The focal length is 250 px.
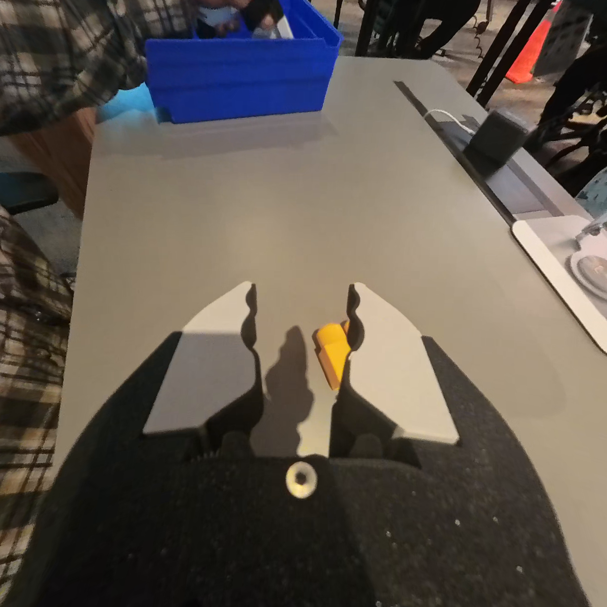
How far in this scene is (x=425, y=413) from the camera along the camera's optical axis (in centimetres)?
6.6

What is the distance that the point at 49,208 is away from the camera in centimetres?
118.3

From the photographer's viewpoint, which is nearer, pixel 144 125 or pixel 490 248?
pixel 490 248

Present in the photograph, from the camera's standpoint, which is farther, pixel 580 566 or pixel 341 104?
pixel 341 104

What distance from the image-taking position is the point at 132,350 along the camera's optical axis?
0.240 meters

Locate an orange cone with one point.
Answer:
[525,56]

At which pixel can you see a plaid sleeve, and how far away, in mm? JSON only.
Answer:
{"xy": [59, 49], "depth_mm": 285}

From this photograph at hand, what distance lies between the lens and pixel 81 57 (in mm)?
298

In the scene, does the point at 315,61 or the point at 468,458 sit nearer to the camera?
the point at 468,458

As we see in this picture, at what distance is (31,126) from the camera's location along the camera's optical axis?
0.331 meters

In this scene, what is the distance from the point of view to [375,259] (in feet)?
1.081

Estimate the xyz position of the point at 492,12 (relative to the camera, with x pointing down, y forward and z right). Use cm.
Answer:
(-350.2, 306.4, 226.9)

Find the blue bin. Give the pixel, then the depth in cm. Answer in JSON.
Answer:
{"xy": [239, 82], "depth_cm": 38.2}

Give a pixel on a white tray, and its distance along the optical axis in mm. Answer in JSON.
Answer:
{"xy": [551, 262], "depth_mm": 363}

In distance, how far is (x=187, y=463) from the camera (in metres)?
0.051

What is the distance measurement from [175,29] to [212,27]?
0.177 ft

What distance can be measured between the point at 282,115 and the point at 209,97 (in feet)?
0.419

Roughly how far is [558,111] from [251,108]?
2532mm

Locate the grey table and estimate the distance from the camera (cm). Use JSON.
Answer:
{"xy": [262, 203], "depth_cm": 34.9}

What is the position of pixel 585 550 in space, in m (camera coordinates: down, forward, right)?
(0.206, 0.213, 0.235)

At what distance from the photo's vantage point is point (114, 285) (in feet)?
0.876

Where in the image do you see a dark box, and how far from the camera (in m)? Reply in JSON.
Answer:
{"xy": [496, 141], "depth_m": 0.452}

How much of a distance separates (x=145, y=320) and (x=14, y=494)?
16.2cm
